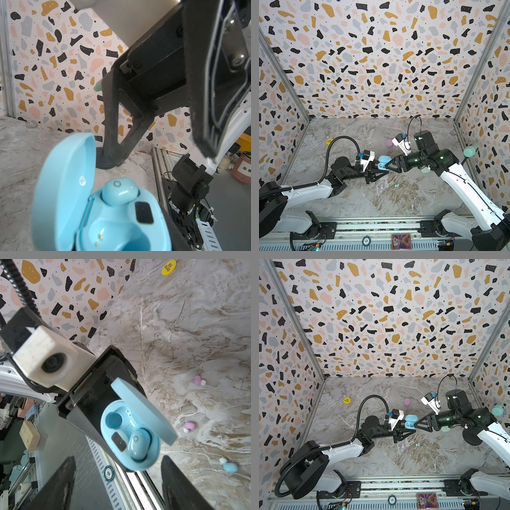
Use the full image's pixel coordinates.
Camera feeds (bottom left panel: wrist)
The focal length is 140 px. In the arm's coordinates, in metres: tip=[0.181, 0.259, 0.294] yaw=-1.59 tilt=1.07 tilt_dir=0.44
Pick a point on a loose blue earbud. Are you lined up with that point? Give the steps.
Loose blue earbud: at (230, 466)
Where the gripper would land if it went straight down: (133, 462)
Offset right in the picture ~ 0.043 m
Offset up in the picture ~ -0.016 m
Picture right, in the arm's axes = (cos(yaw), sin(yaw)) = (cos(-1.59), sin(-1.59)) = (-0.019, -1.000)
Picture up, in the arm's axes = (-sin(yaw), cos(yaw)) = (1.000, -0.019)
Move = offset right * picture right + offset up * picture up = 0.043 * (-0.019, -1.000) + (-0.016) * (1.000, -0.019) = (-0.017, -0.043) m
Goal = tip + move = (0.181, 0.259) + (-0.017, -0.043) = (0.164, 0.216) m
Distance to move = sqrt((-0.017)**2 + (-0.043)**2) = 0.046 m
Lined up (within 0.02 m)? 0.046 >= 0.02, so no
